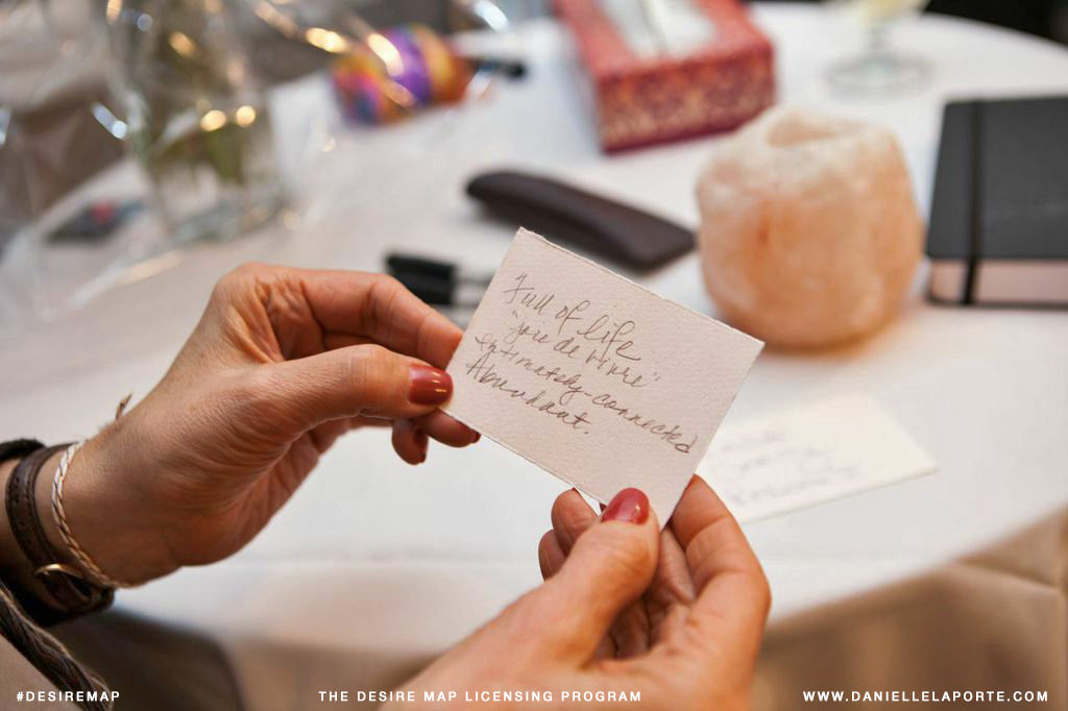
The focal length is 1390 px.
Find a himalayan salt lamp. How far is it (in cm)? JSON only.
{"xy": [808, 228], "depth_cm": 55.2}
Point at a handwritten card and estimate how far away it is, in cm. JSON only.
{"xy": [596, 374], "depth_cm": 45.1}
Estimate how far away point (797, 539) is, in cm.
49.3
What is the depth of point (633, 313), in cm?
44.8
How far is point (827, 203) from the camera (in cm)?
54.9
